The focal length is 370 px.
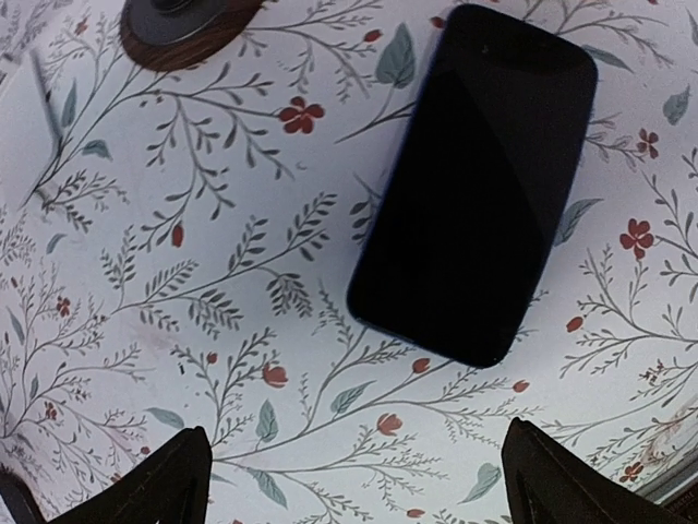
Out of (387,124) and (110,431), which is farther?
(110,431)

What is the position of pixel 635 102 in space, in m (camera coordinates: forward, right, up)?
(0.130, 0.135, 0.075)

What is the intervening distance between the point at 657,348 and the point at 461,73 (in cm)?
15.9

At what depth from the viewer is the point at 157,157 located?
0.163 metres

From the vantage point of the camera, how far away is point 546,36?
0.416 feet

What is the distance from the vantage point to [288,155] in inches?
6.05

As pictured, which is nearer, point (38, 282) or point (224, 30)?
point (224, 30)

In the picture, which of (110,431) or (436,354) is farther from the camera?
(110,431)

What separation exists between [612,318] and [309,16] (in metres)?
0.197

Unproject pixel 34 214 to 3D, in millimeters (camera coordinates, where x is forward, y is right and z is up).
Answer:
(179, -204, 29)

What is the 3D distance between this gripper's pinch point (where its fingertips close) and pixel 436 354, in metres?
0.063

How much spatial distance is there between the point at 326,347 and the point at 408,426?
52mm

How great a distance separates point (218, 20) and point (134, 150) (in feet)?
0.256

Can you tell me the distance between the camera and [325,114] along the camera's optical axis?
0.150 m

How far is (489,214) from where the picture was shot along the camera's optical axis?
13.7 cm

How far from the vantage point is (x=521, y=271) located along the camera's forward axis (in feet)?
0.446

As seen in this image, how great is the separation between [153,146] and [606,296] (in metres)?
0.226

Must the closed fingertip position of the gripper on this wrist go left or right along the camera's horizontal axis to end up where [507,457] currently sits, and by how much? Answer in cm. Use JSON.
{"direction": "right", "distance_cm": 4.4}

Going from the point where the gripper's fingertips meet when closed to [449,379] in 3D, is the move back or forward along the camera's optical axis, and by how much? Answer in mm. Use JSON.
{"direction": "forward", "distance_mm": 57}

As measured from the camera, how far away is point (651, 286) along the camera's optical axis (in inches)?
5.30

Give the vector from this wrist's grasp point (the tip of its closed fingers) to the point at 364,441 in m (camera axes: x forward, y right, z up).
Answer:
(0.064, 0.005, -0.031)

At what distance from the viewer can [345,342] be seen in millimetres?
156

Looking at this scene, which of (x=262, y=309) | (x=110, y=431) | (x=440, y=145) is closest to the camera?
(x=440, y=145)

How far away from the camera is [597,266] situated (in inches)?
5.46

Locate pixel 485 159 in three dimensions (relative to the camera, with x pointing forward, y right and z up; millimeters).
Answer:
(136, 53, 39)

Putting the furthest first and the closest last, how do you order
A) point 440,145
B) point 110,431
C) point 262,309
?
point 110,431, point 262,309, point 440,145

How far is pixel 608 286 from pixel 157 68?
243 millimetres
